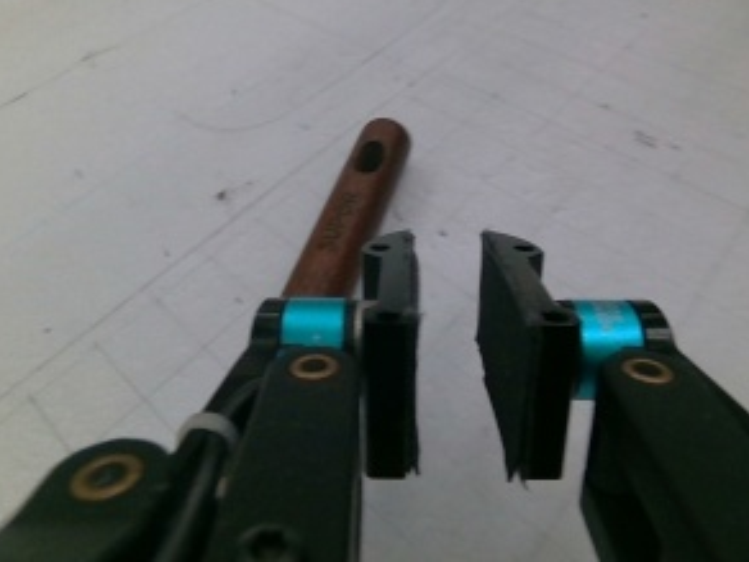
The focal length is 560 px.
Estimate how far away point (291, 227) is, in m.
0.178
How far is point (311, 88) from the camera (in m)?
0.223
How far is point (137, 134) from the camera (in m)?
0.211
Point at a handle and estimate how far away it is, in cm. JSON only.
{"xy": [352, 209], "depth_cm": 16.0}
